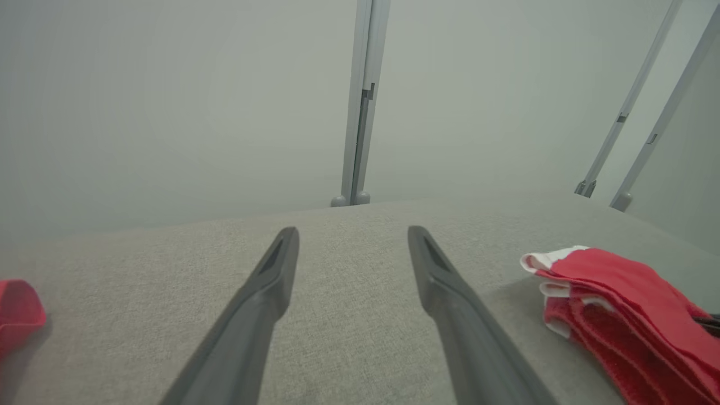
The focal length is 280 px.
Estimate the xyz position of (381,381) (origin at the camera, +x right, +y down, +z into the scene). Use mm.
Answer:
(13, 103, 169)

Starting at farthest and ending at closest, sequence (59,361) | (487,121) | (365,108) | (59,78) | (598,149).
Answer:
(598,149) → (487,121) → (365,108) → (59,78) → (59,361)

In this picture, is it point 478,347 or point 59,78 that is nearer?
point 478,347

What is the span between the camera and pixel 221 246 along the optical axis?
280mm

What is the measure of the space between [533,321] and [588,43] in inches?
36.81

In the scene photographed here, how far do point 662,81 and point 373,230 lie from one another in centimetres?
120.1

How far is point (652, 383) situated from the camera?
0.515 feet

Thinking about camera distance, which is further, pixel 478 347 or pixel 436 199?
pixel 436 199

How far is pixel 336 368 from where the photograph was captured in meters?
0.173

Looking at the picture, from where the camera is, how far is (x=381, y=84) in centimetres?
61.1

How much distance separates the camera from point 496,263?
11.34 inches

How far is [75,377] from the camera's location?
0.152m

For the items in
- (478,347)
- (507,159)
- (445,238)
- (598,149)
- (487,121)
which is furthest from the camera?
(598,149)

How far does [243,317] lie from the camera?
0.216 ft

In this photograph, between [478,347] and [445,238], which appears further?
[445,238]

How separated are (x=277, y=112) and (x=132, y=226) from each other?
0.373 metres

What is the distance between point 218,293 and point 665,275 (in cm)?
47.9

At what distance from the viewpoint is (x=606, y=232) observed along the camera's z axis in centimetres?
38.9

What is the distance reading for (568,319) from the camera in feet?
0.667

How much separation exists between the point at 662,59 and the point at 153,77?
4.662 feet

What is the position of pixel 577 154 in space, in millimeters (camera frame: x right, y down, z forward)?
(800, -222, 991)

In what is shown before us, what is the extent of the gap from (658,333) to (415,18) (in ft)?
2.079

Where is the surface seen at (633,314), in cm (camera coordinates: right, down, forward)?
(17.7, 6.4, 17.0)
